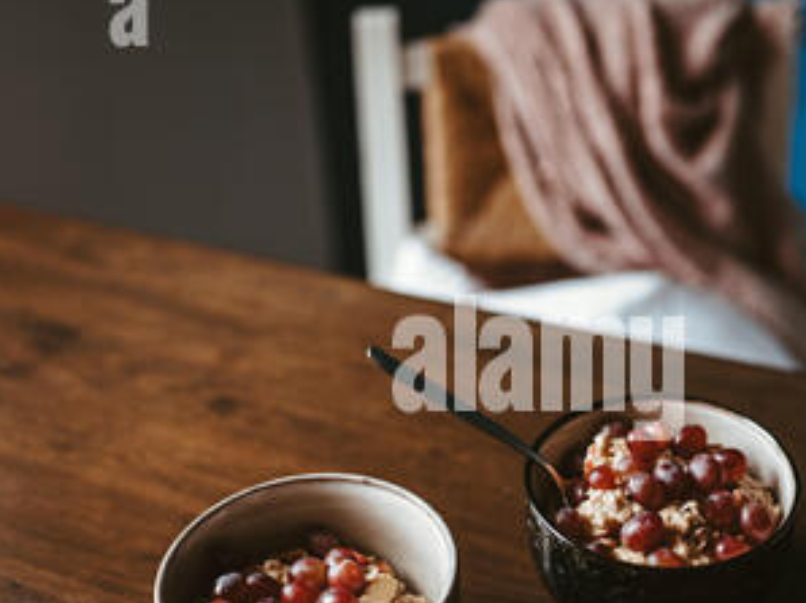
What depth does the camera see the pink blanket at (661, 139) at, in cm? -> 152.2 centimetres.
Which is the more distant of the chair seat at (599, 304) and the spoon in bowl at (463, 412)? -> The chair seat.
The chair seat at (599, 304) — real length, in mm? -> 377 millimetres.
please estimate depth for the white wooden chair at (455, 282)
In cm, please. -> 152.6 centimetres.
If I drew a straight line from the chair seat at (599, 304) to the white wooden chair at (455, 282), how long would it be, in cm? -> 16.1 centimetres.
